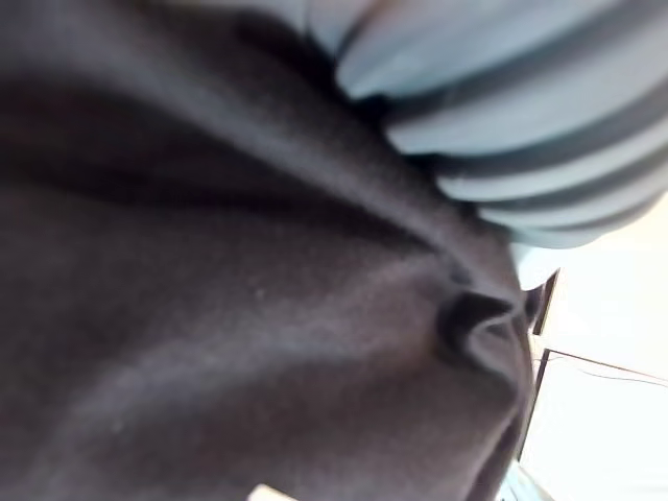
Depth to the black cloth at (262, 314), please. Around 2.3 in.
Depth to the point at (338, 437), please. Around 2.5 in.
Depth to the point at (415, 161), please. Around 2.5 in.
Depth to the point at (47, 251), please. Around 2.0 in.
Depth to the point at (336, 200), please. Around 2.5 in.
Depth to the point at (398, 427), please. Around 2.7 in.
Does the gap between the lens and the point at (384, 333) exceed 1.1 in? Yes.
